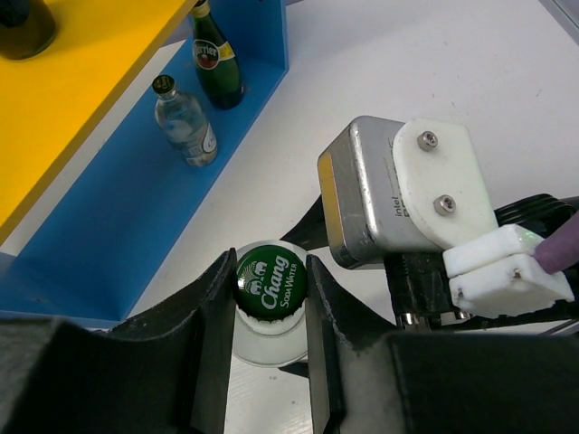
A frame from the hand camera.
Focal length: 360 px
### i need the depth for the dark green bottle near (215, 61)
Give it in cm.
Somewhere near 50.2 centimetres.

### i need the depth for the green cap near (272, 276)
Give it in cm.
Somewhere near 11.4 centimetres.

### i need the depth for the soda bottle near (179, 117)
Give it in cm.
Somewhere near 45.9 centimetres.

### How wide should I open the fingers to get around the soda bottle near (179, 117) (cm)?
Approximately 5.8 centimetres.

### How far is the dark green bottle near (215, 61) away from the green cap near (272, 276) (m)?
They're about 0.469 metres apart.

